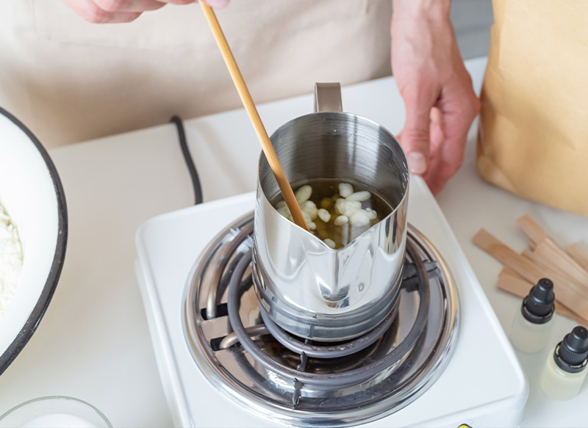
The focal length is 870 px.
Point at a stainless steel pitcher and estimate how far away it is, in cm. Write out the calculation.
Pixel: (301, 255)
Edge pixels: (323, 339), (339, 86)
Apparent size = √((339 − 323)² + (339 − 86)²) = 254 px
Actual size ≈ 15.9 cm
Distance = focal length × actual size ÷ apparent size = 870 × 15.9 ÷ 254 = 54.5 cm
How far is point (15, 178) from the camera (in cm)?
65.2
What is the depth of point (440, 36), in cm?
78.4
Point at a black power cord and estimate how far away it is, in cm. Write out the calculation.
Pixel: (188, 159)
Edge pixels: (176, 116), (201, 202)
Apparent size = √((201 − 176)² + (202 − 116)²) = 90 px
Actual size ≈ 7.8 cm
Distance = focal length × actual size ÷ apparent size = 870 × 7.8 ÷ 90 = 75.4 cm
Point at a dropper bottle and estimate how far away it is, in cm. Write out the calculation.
Pixel: (534, 318)
Edge pixels: (522, 352), (547, 279)
Apparent size = √((547 − 522)² + (352 − 279)²) = 77 px
Actual size ≈ 5.4 cm
Distance = focal length × actual size ÷ apparent size = 870 × 5.4 ÷ 77 = 61.0 cm
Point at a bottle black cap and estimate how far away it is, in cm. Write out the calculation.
Pixel: (539, 302)
Edge pixels: (533, 322), (547, 279)
Apparent size = √((547 − 533)² + (322 − 279)²) = 45 px
Actual size ≈ 3.2 cm
Distance = focal length × actual size ÷ apparent size = 870 × 3.2 ÷ 45 = 61.9 cm
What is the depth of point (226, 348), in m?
0.581
